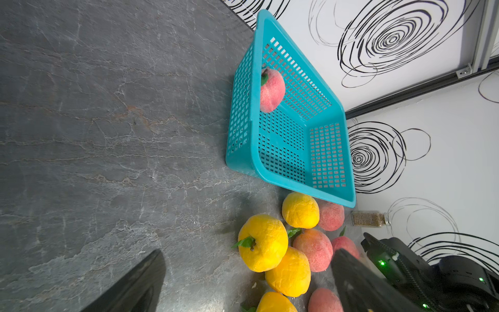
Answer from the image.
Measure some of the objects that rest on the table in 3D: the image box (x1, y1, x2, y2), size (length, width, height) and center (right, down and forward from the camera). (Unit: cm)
- yellow fruit: [238, 214, 288, 272]; [6.9, 4.5, 7.4]; [1.0, 12.2, 26.4] cm

